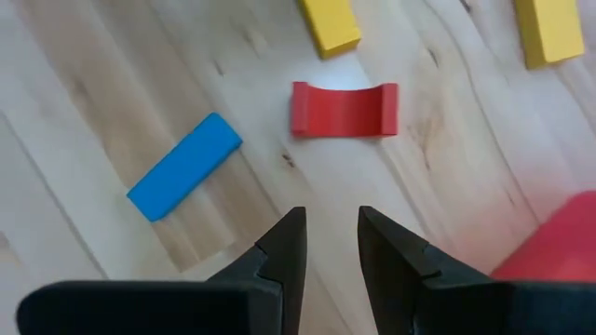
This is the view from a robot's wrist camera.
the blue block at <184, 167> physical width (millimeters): 27
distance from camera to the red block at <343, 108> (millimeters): 190
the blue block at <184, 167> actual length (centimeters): 7.6
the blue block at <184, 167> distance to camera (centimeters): 18.6
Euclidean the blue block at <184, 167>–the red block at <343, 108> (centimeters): 10.5
